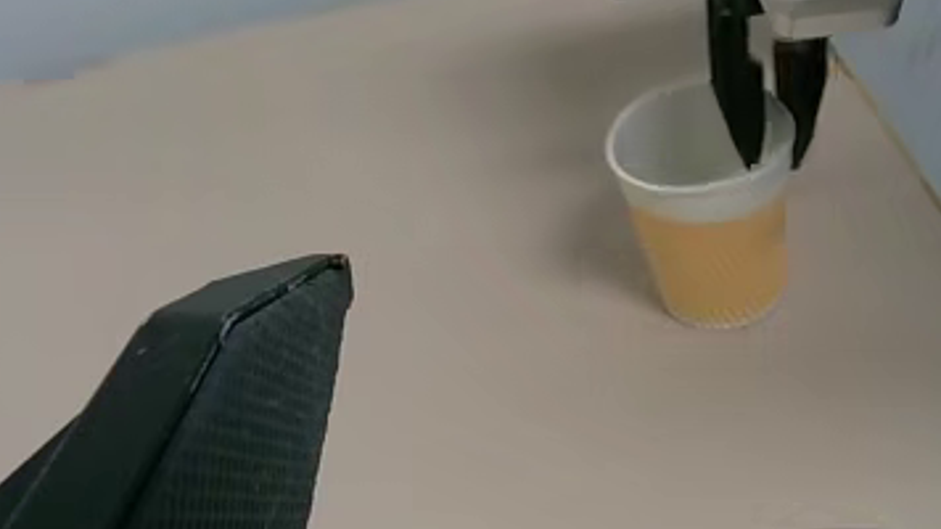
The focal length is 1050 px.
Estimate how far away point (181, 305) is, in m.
0.079
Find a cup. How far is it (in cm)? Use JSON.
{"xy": [707, 212], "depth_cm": 38.7}
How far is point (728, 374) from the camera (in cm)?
40.4
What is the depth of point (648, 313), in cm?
43.4
